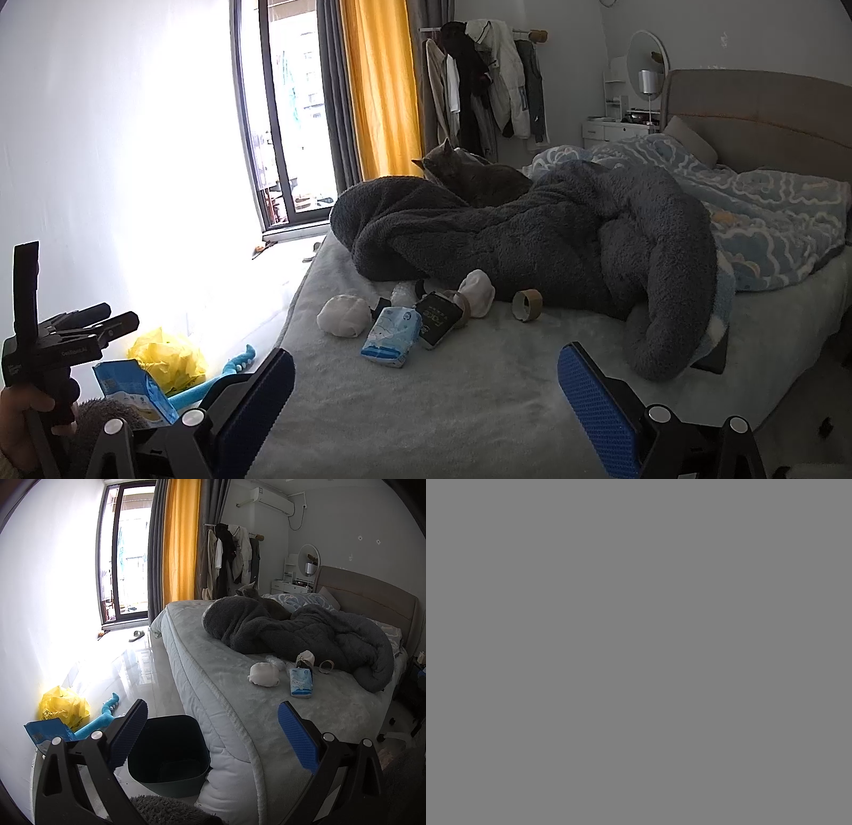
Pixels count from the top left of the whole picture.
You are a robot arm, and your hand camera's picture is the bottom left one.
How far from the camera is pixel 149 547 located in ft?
4.984

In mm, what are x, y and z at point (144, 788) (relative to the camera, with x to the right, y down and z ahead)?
(-268, 529, 446)

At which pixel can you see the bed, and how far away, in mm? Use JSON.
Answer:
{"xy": [239, 700], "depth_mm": 339}

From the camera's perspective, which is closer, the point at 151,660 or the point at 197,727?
the point at 197,727

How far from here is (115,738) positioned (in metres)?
0.066

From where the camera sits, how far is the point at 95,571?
157.4cm

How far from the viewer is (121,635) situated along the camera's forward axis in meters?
1.803

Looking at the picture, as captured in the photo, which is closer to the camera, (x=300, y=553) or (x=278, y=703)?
(x=278, y=703)

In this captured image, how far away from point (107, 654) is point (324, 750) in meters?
1.715

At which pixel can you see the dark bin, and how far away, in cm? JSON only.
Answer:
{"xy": [170, 750], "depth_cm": 55.4}

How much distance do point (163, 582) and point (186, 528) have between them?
0.778 meters

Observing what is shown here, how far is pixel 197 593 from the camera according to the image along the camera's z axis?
2029mm

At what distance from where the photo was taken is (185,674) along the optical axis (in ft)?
1.815

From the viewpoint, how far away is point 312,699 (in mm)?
326

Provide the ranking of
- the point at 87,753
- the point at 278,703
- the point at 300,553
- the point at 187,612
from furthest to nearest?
the point at 300,553, the point at 187,612, the point at 278,703, the point at 87,753

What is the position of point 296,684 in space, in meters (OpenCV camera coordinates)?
(0.198, 0.068, 0.344)

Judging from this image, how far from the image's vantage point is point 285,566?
7.739ft

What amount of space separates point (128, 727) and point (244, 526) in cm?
272.2

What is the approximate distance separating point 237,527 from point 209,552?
2.072 ft
